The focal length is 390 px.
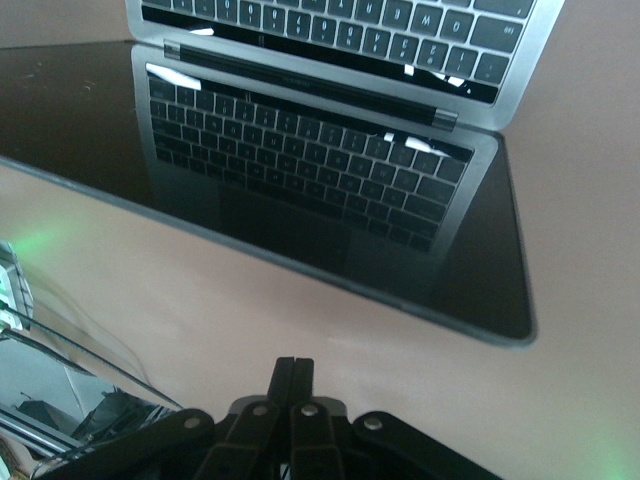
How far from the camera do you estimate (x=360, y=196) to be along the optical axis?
0.538ft

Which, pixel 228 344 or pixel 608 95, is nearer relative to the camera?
pixel 608 95

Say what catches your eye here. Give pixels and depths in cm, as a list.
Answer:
- keyboard (340, 31): 25.6 cm
- brown table (330, 330): 42.5 cm

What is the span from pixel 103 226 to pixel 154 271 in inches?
3.16

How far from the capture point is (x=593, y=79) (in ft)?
0.761

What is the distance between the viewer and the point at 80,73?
24.0 centimetres

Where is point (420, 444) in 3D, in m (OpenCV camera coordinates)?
(0.025, 0.053, 0.100)

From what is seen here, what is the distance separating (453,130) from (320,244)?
0.172m

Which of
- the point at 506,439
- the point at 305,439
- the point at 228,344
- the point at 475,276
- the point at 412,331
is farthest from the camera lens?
the point at 228,344

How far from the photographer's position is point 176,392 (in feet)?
2.054

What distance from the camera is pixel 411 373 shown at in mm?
417

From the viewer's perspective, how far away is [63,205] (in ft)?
1.543

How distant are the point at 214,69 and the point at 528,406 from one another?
425mm

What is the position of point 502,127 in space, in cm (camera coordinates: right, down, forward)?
(11.9, -7.6, 25.5)

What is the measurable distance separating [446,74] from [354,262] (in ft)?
0.597

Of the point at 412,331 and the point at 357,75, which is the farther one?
the point at 412,331

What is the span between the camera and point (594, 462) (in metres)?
0.397

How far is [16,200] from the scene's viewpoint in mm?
500
